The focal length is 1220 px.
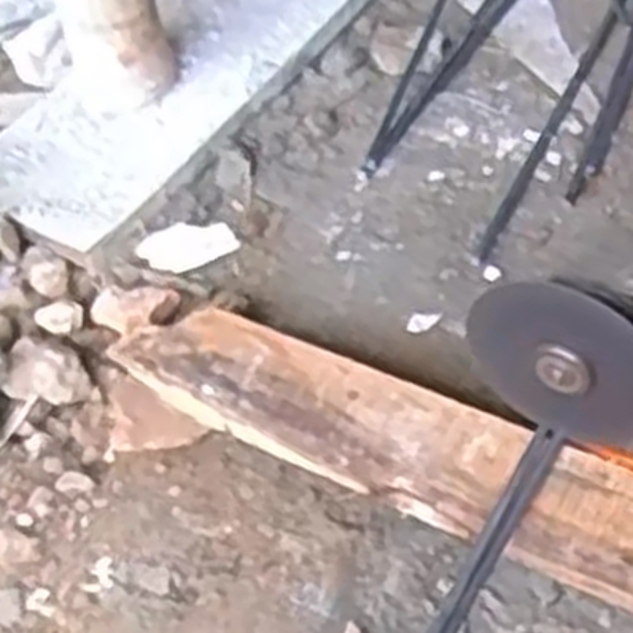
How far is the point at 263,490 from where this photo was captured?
2.207ft

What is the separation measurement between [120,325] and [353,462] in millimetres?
202

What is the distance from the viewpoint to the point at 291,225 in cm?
81.4

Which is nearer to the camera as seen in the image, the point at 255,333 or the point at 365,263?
the point at 255,333

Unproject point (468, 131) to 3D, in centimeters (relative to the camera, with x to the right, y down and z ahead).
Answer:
(10.6, -13.0, 85.4)

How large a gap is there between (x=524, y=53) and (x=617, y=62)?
6.9cm

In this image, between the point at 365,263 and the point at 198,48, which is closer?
the point at 365,263

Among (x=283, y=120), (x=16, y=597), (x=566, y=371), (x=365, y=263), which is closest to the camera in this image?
(x=566, y=371)

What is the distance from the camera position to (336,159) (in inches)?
33.59

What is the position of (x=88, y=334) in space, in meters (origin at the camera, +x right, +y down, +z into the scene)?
(-0.141, 0.011, 0.752)

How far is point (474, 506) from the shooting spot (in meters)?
0.59

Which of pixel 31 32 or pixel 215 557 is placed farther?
pixel 31 32

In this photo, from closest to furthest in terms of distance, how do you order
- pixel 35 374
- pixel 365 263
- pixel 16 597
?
1. pixel 16 597
2. pixel 35 374
3. pixel 365 263

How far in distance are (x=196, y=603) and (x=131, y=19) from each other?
1.333 feet

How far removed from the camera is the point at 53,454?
0.70m

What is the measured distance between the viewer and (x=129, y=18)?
0.82 m

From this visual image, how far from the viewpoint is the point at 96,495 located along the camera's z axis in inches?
26.41

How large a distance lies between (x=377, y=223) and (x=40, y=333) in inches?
9.07

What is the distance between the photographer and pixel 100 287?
0.78 metres

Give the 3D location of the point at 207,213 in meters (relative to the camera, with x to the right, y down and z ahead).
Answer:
(-0.073, -0.069, 0.815)

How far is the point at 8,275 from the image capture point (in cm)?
78.1

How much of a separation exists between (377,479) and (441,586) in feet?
0.20

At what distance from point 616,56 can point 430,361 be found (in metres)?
0.30
